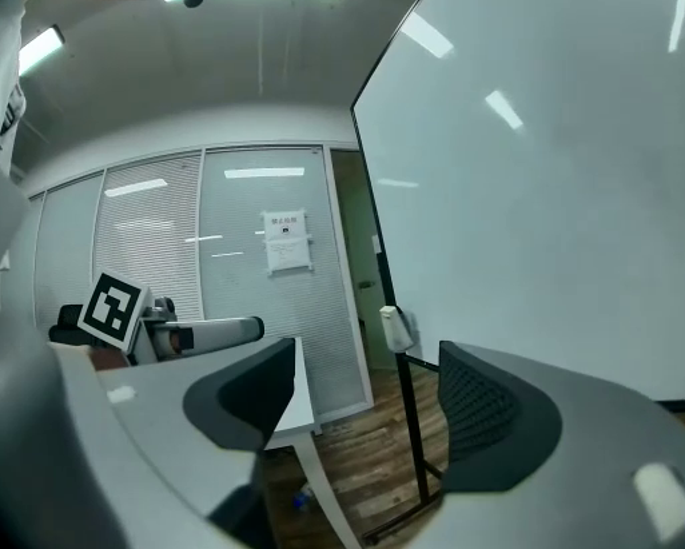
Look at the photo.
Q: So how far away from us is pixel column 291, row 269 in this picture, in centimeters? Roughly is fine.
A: Around 150 centimeters.
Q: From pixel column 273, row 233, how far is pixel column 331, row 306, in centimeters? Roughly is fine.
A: Around 71 centimeters.
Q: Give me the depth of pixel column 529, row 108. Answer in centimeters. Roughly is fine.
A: Around 15 centimeters.
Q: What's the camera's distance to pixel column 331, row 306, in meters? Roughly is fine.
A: Around 1.56 meters.
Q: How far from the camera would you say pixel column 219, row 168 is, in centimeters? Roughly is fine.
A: Around 140 centimeters.
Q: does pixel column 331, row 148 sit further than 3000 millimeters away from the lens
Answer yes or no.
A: No.
